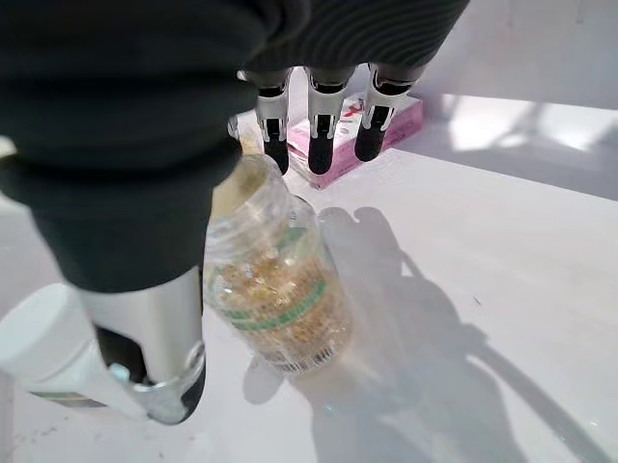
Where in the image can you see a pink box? column 404, row 119
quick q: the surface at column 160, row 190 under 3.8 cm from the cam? no
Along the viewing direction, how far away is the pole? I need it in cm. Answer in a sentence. I don't see any pole in this image.
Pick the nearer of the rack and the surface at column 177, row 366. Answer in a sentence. I don't see any rack in this image.
